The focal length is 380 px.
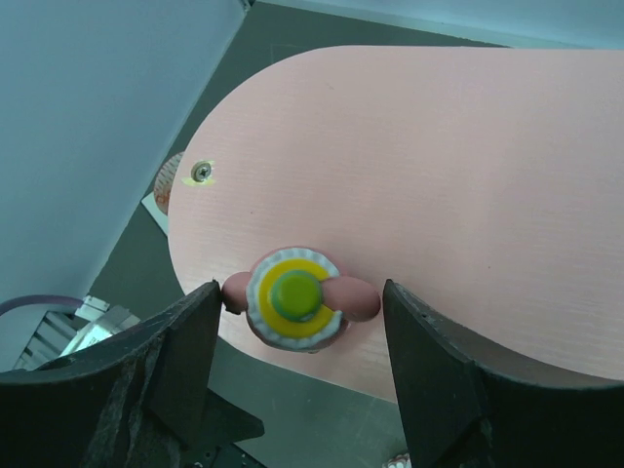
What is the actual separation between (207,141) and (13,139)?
0.471 meters

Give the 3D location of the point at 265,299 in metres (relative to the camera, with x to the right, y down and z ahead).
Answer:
(-0.015, 0.020, 0.125)

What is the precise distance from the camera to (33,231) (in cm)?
59.9

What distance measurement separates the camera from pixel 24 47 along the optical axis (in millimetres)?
500

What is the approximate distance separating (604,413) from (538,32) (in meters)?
0.715

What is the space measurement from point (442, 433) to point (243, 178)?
0.164 metres

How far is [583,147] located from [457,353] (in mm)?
142

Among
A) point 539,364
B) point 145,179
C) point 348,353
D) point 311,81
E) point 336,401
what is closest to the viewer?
point 539,364

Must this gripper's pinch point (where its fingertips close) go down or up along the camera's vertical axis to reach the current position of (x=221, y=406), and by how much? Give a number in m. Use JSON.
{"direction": "down", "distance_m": 0.138}

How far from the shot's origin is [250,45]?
0.737 m

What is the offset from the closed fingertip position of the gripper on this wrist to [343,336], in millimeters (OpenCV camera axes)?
(18, 25, 24)

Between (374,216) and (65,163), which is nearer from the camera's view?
(374,216)

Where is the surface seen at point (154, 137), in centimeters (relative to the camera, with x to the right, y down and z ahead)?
(-30.1, -19.0, 72.7)

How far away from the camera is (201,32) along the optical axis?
73.2cm

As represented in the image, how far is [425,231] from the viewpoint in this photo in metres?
0.177

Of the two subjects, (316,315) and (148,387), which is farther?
(316,315)

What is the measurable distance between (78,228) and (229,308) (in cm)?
64.5

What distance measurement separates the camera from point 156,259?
648 millimetres

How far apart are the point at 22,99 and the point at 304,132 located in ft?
1.698

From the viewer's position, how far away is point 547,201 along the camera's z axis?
0.167 m

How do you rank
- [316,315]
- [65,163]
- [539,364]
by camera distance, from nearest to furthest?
[539,364] < [316,315] < [65,163]

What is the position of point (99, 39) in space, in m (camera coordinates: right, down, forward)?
(-0.323, -0.302, 0.576)

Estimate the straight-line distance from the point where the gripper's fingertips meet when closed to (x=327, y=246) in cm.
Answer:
4.4

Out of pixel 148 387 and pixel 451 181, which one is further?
pixel 451 181

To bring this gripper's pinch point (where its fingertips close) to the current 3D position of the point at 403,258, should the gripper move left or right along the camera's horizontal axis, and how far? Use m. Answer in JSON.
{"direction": "right", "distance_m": 0.046}

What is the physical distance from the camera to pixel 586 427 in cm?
4.6

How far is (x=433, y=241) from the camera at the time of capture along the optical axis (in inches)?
6.89
